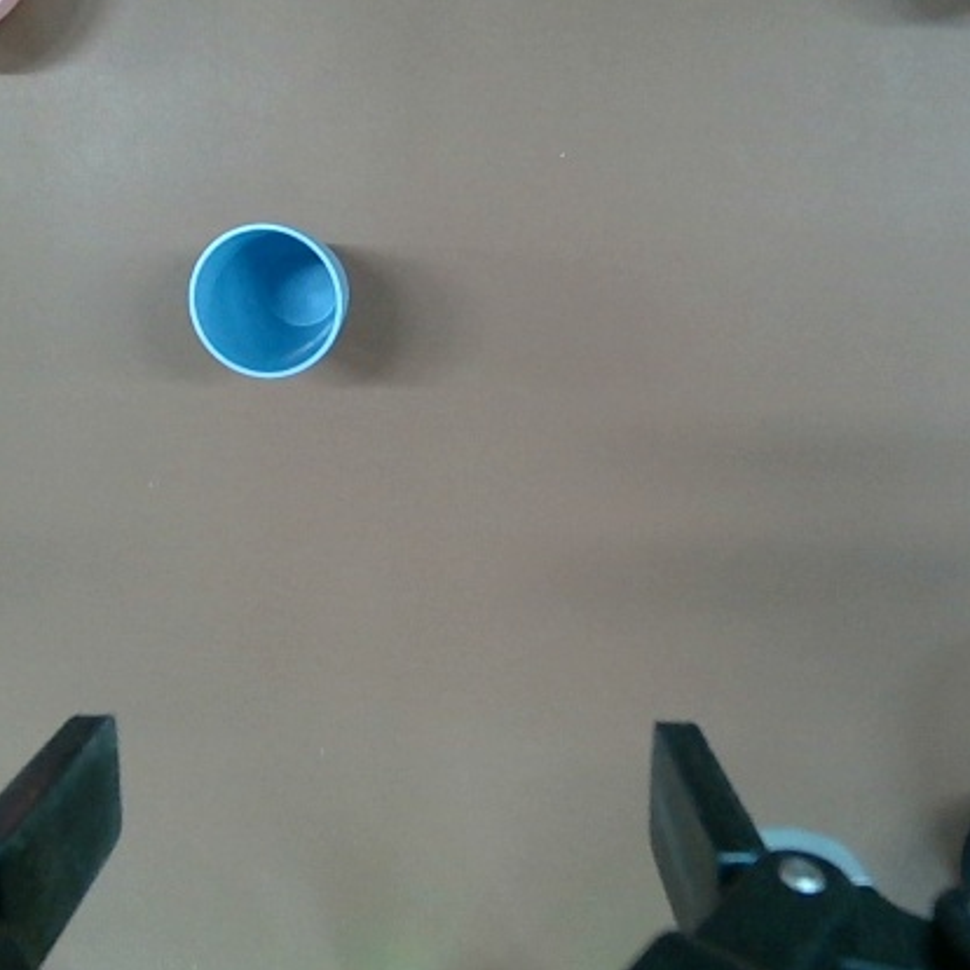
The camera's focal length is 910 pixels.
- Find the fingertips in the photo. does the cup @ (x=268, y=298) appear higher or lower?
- higher
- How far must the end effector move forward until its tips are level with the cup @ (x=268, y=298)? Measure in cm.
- approx. 41.7 centimeters
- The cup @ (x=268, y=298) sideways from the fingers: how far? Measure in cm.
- left by 10.1 centimeters
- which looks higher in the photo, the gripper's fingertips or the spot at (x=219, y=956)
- the gripper's fingertips
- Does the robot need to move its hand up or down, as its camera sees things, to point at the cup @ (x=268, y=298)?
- up
